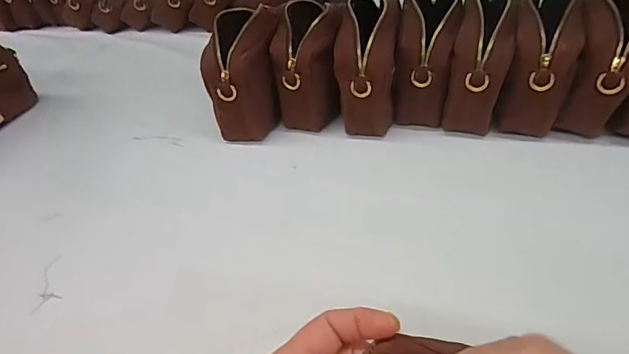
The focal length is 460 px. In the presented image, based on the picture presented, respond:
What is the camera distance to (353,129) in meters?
0.577

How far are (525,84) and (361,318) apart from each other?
37.5 cm

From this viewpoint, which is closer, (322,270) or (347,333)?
(347,333)

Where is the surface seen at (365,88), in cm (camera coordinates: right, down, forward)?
(5.9, -10.2, 52.9)

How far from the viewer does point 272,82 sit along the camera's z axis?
22.91 inches

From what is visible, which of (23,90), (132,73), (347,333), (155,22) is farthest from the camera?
(155,22)

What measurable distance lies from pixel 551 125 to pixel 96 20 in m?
0.944

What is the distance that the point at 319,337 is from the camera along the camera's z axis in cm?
25.0

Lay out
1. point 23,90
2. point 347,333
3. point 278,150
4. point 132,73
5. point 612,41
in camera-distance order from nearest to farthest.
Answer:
point 347,333, point 612,41, point 278,150, point 23,90, point 132,73

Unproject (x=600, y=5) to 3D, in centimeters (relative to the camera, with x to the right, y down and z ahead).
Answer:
(31.8, -19.1, 51.3)

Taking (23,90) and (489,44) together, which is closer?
(489,44)

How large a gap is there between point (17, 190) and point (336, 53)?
0.516m

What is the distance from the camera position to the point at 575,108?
51.6 centimetres

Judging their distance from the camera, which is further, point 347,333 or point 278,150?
point 278,150

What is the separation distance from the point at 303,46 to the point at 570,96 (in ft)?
1.003

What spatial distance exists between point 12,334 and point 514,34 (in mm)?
573

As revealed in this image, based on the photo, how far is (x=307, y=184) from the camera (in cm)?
56.0

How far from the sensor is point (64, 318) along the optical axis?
0.412m

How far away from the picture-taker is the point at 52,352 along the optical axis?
389 mm

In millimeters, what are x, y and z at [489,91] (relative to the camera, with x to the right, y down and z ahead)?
(194, -95, 511)

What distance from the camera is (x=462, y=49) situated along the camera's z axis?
51.0cm

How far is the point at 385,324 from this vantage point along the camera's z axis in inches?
9.26

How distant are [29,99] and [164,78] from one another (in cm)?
22.4
